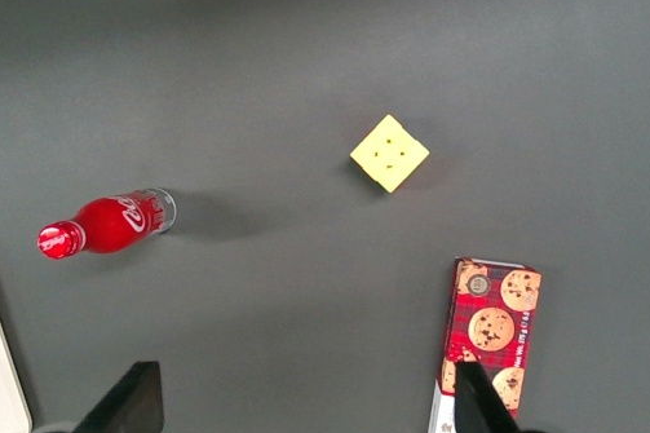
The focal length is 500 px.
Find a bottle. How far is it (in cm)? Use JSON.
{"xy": [111, 224], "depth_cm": 44.2}
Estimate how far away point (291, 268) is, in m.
0.568
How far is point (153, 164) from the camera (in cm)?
56.2
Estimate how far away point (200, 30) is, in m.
0.545
